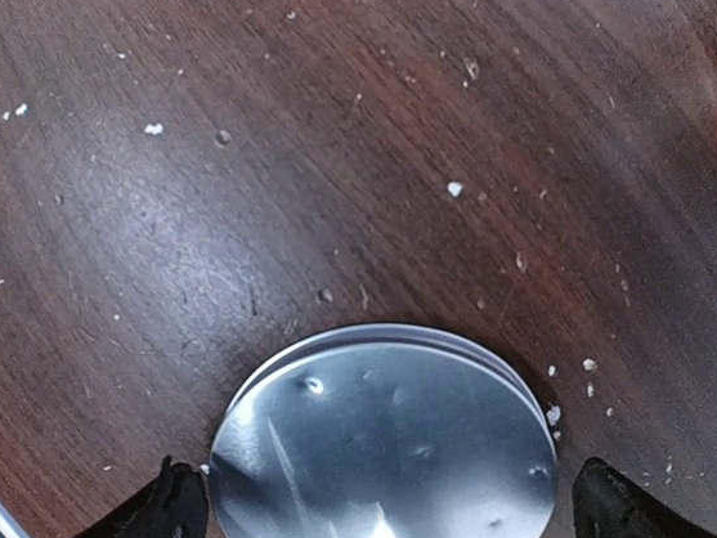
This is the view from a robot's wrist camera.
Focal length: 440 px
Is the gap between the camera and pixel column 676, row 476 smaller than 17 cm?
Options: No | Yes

Yes

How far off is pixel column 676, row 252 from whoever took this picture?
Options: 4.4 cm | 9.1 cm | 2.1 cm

9.1 cm

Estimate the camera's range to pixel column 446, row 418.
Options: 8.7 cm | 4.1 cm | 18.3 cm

8.7 cm

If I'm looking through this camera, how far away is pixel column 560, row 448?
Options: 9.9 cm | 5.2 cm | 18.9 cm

9.9 cm

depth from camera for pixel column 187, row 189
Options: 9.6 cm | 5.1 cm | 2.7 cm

9.6 cm

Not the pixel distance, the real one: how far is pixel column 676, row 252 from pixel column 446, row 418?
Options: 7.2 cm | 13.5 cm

7.2 cm

